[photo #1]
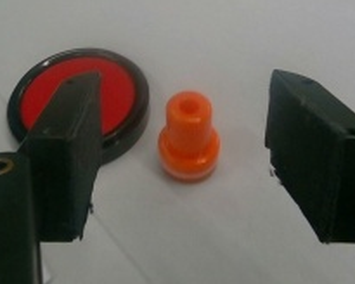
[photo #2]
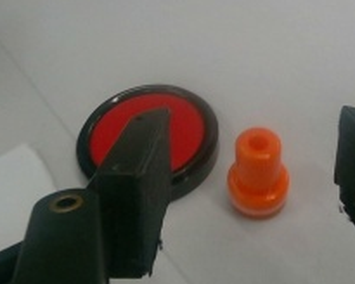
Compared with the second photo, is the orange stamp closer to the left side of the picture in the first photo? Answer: Yes
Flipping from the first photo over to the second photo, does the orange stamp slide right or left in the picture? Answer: Right
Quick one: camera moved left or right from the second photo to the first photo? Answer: Right
